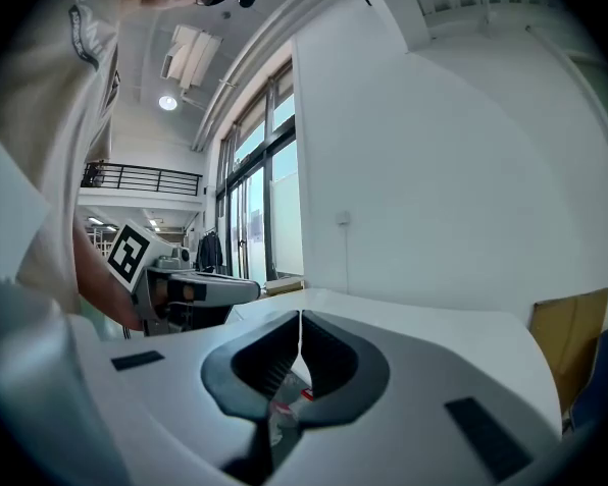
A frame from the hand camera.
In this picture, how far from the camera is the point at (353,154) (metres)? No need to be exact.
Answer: 0.90
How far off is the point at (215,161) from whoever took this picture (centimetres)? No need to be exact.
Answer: 380
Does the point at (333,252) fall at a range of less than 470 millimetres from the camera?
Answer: No.
